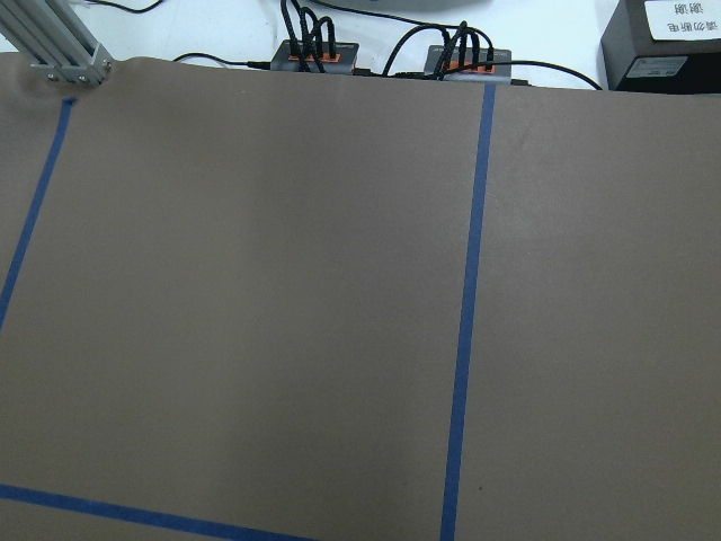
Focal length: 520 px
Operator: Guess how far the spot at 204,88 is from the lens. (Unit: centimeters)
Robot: 50.2
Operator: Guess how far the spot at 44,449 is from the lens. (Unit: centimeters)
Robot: 41.4
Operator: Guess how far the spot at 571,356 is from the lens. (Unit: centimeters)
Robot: 40.0
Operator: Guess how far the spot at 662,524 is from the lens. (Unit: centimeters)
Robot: 36.1
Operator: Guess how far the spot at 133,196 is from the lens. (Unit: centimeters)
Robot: 47.4
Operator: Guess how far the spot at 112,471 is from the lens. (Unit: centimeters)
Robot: 40.5
